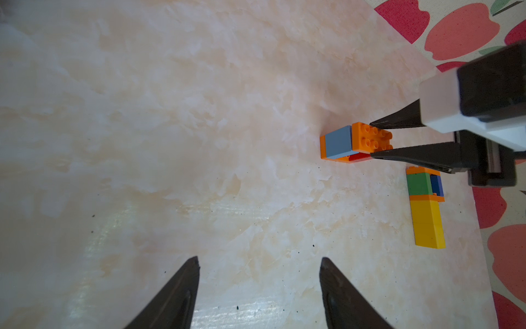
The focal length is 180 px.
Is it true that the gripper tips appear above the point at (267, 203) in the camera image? no
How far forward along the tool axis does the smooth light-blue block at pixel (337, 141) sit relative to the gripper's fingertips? 6.3 in
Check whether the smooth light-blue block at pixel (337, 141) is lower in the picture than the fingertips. no
